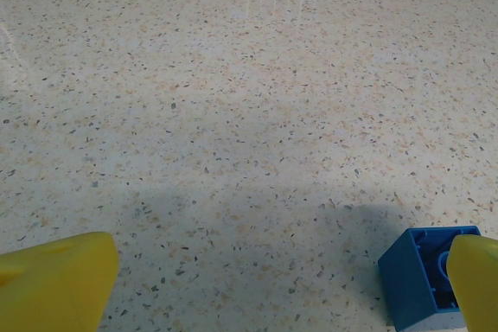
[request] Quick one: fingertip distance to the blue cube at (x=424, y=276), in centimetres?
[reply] ~6.5cm.
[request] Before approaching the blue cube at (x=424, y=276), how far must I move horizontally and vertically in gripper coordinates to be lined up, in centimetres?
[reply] 5.3cm to the right, 3.2cm down.
